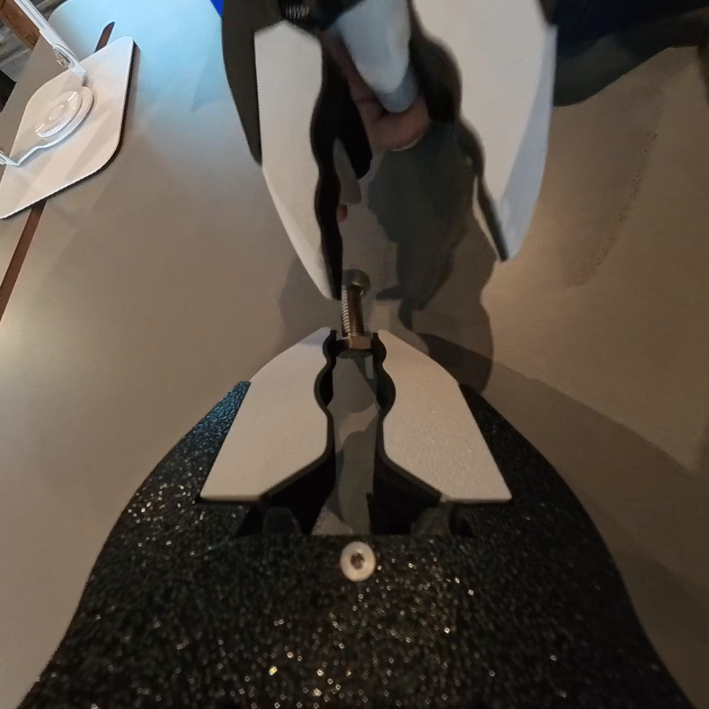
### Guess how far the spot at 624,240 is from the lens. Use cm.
13.2cm

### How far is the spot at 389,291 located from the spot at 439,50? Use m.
0.090m

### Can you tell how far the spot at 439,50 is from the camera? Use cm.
8.7cm

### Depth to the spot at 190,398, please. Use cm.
17.2cm

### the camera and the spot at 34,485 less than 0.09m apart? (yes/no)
no

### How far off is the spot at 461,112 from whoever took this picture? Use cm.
8.6cm

